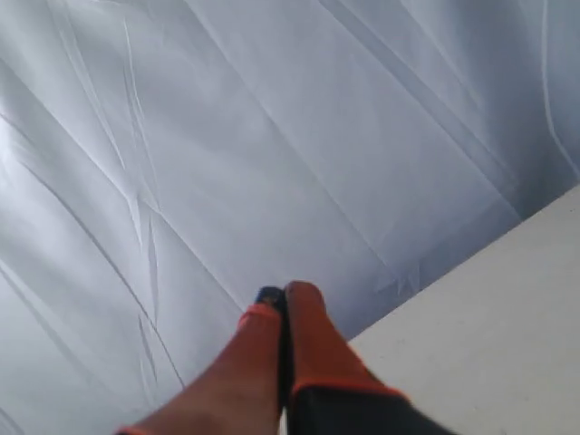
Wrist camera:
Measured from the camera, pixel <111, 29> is 27.5 inches away.
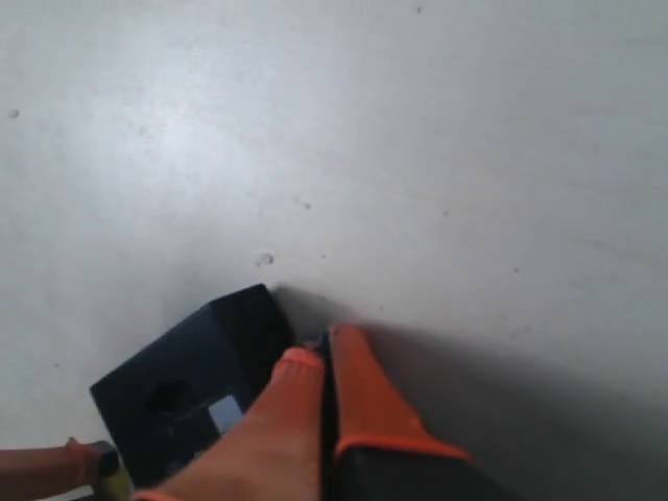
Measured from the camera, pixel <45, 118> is 7.4 inches away.
